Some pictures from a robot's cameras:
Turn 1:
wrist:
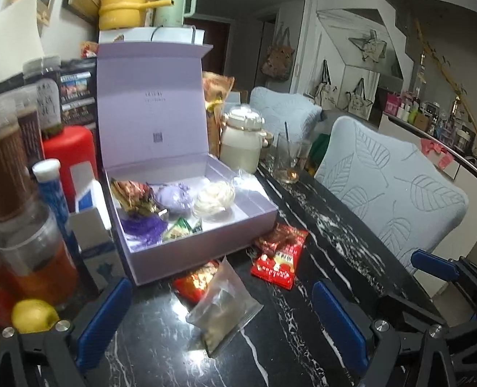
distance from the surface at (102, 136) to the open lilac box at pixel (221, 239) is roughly 28 cm
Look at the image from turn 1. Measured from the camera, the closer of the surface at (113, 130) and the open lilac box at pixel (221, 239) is the open lilac box at pixel (221, 239).
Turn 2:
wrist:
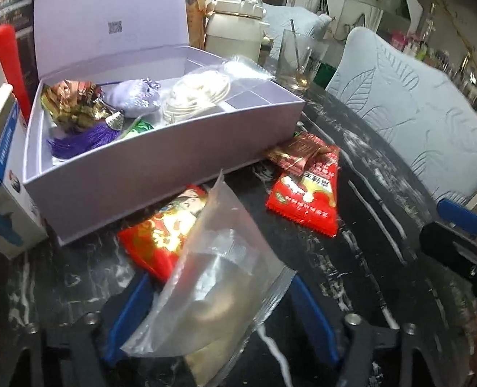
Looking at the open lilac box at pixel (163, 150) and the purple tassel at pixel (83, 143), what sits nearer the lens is the open lilac box.
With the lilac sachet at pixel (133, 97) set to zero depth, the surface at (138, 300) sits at -11 cm.
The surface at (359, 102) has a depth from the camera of 42 cm.
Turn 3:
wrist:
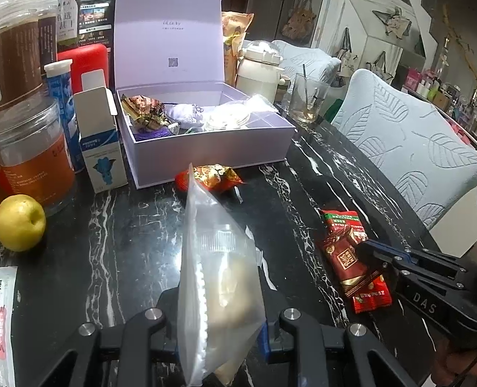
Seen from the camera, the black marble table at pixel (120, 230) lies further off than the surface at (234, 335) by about 12 cm.
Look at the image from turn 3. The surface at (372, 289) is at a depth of 18 cm.
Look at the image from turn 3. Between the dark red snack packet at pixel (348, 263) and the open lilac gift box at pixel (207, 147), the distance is 20 cm.
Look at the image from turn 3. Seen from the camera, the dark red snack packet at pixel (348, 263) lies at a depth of 19 cm.
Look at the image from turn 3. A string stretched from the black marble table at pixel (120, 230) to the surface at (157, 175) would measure 8 cm.
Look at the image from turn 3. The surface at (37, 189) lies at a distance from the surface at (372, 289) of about 35 cm.
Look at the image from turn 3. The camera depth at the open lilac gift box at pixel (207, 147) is 25 cm.
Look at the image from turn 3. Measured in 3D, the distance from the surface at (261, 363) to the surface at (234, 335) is 10 cm.
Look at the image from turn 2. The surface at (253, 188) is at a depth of 18 cm.
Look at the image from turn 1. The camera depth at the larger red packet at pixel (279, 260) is 31 cm.
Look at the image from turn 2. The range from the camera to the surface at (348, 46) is 40 cm.
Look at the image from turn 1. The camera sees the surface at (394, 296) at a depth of 10 cm.
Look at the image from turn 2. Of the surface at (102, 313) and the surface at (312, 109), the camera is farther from the surface at (312, 109).
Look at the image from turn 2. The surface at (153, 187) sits 14 cm from the camera.
